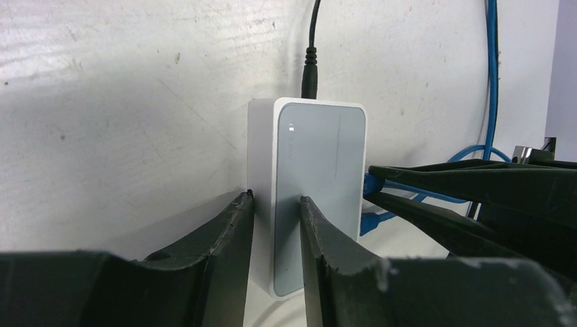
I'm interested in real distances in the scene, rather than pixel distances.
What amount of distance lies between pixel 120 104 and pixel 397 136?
0.197 metres

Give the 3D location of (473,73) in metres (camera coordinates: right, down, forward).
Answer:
(0.200, -0.101, 0.312)

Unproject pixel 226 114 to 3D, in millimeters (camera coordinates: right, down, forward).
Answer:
(-29, -25, 141)

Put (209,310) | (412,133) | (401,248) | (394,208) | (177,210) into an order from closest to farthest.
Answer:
(209,310), (177,210), (394,208), (412,133), (401,248)

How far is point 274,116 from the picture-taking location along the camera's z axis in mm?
131

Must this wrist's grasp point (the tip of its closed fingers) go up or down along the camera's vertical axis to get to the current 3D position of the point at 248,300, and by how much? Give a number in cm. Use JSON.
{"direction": "down", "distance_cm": 5.9}

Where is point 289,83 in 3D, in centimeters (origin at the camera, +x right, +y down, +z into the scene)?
(0.1, -4.6, 16.1)

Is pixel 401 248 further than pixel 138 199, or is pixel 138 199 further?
pixel 401 248

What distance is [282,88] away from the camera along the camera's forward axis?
159 mm

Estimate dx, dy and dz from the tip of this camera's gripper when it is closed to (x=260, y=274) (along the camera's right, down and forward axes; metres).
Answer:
(-0.008, 0.037, 0.000)

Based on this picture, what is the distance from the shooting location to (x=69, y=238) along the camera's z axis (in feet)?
0.356

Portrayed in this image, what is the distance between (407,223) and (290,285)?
16.1 centimetres

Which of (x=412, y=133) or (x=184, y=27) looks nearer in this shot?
(x=184, y=27)

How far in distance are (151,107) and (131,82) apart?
1.1 centimetres

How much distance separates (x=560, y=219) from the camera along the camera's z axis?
4.63 inches

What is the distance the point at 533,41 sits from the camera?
42.3 centimetres

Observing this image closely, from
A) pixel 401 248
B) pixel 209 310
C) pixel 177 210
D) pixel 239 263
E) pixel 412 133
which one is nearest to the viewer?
pixel 209 310

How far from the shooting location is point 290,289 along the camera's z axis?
15.4 cm

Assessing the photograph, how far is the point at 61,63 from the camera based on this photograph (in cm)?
9.9

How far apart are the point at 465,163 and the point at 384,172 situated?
55 mm

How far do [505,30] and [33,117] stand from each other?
1.489ft

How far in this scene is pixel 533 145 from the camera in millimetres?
514

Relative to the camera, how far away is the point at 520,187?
0.133m

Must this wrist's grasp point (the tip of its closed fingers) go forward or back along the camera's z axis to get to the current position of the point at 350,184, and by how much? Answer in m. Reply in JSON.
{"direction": "forward", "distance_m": 0.022}

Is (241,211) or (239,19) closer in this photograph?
(241,211)

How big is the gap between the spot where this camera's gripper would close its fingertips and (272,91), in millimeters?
57

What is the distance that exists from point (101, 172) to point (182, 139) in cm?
3.4
